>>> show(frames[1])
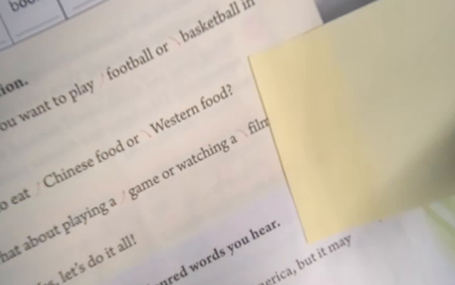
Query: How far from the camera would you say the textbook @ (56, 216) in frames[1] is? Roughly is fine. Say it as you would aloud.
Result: Nine centimetres
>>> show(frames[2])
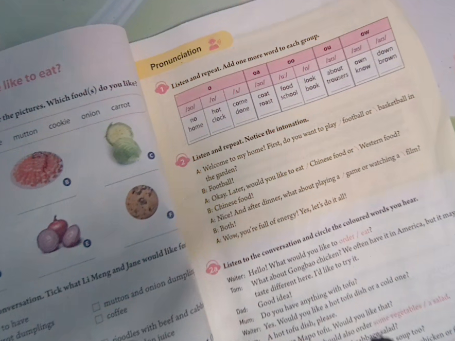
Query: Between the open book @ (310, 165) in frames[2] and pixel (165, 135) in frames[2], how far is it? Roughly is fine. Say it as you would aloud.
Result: Nine centimetres
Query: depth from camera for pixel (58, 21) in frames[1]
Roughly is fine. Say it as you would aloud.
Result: Ten centimetres
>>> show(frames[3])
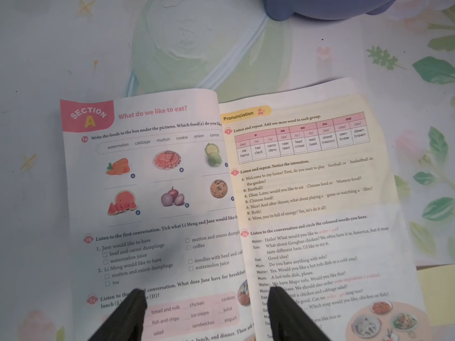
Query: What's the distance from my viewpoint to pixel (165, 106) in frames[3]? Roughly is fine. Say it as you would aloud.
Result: Twenty-one centimetres
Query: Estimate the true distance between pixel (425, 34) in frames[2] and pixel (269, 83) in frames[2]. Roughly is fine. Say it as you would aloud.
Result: Ten centimetres
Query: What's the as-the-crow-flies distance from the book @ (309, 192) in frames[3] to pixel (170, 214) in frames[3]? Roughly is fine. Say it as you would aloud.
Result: Fourteen centimetres
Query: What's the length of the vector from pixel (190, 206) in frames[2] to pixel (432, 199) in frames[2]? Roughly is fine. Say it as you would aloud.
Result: Fourteen centimetres
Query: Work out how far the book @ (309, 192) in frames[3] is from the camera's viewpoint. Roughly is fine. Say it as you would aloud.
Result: Twenty centimetres
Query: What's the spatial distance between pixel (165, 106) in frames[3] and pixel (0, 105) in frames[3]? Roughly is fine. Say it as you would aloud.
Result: Twenty centimetres
